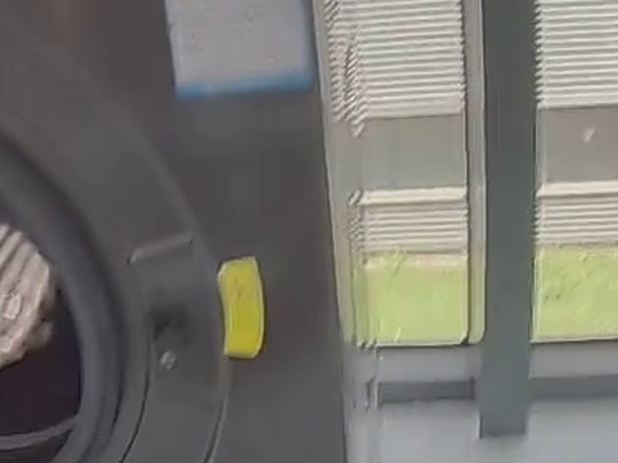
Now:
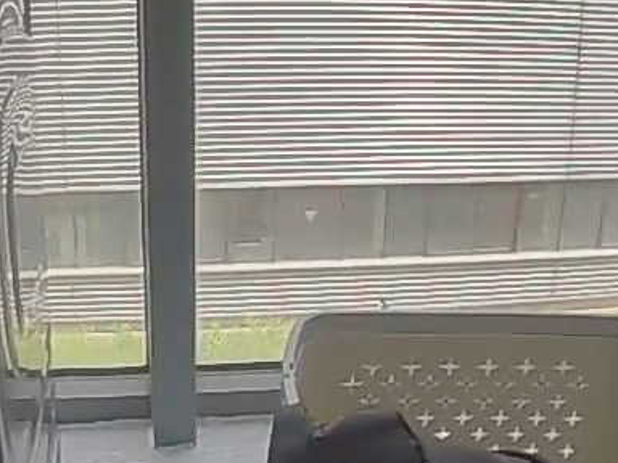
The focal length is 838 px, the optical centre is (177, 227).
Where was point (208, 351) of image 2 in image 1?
[540, 329]
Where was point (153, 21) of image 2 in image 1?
out of view
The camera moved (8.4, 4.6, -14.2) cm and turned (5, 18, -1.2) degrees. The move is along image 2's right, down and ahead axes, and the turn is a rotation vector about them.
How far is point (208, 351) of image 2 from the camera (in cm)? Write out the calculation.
Same point in image 1: (540, 329)
Lens distortion: too large to triangulate
Depth ≈ 135.2 cm
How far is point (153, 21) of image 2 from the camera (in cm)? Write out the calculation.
Same point in image 1: out of view, so can't triangulate
Depth ≈ 103.9 cm
